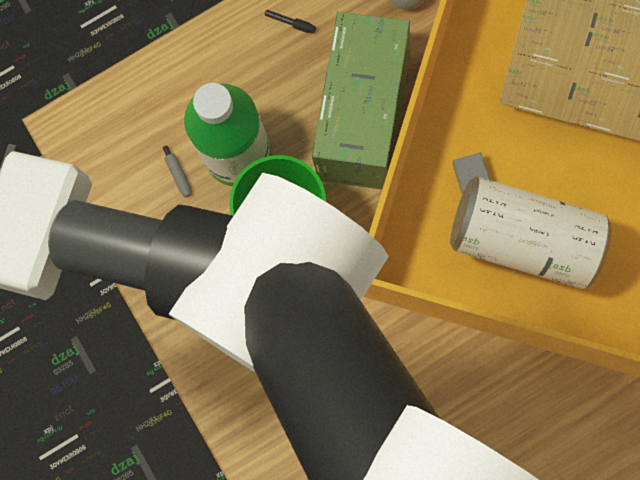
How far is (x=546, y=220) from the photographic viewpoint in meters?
0.975

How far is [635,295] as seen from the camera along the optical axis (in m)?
1.029

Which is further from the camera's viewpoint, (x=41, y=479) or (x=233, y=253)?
(x=41, y=479)

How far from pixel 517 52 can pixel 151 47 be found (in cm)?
34.7

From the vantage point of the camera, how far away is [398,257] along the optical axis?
3.453 feet

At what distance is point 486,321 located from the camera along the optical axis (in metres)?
0.981

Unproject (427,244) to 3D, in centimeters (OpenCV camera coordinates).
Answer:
(9.5, 0.4, 105.3)

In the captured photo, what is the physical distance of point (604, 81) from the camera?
3.262 feet

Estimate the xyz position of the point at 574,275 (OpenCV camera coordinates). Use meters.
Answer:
(0.211, 0.029, 0.985)

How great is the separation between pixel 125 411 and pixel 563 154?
1.023 meters

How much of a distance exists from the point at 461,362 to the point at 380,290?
0.104 m

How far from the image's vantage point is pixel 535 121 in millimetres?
1071

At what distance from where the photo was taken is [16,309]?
1921mm

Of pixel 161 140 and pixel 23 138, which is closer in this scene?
pixel 161 140

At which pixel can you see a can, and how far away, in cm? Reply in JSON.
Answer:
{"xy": [531, 233], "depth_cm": 97.2}

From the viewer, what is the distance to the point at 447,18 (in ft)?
3.560

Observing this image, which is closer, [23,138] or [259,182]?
[259,182]

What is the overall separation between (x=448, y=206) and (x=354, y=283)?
40.5 centimetres
